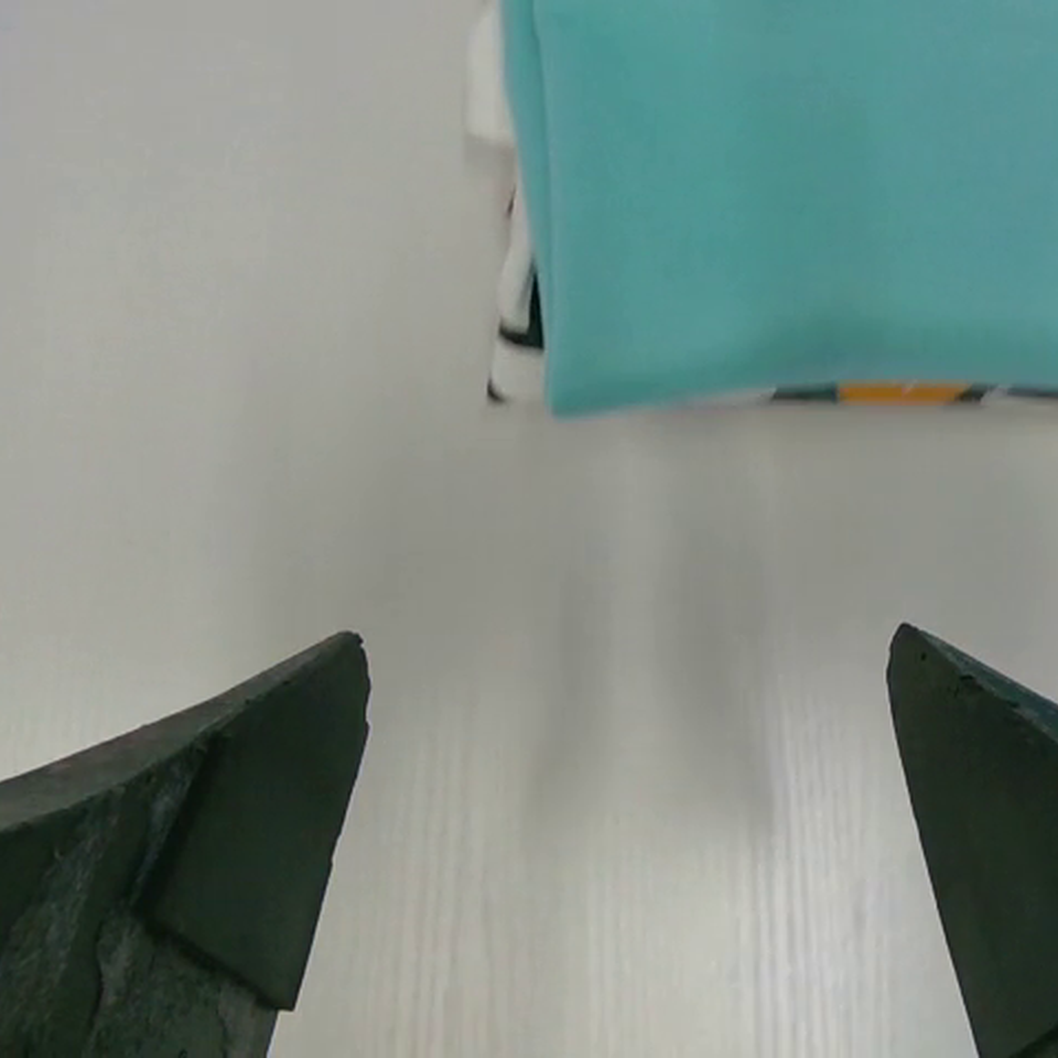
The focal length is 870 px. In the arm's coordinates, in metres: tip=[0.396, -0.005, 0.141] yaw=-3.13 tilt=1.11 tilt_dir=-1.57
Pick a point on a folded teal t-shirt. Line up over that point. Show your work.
Folded teal t-shirt: pixel (920, 177)
Spot straight below the gripper: (631, 693)
Offset right in the image ~ 0.066 m
Offset up in the image ~ 0.113 m
Image right, in the arm's axes = (cos(yaw), sin(yaw)) = (cos(-3.13), sin(-3.13)) = (-1.000, -0.012)
Image up, in the arm's axes = (-sin(yaw), cos(yaw)) = (0.012, -1.000)
Move = offset right * image right + offset up * image up = 0.066 * (-1.000, -0.012) + 0.113 * (0.012, -1.000) = (-0.065, -0.114) m
Target = tip + move = (0.396, -0.005) + (-0.065, -0.114) = (0.331, -0.119) m
Distance to move = sqrt((-0.065)**2 + (-0.114)**2) = 0.131 m
Already lined up (within 0.02 m)? 0.131 >= 0.02, so no
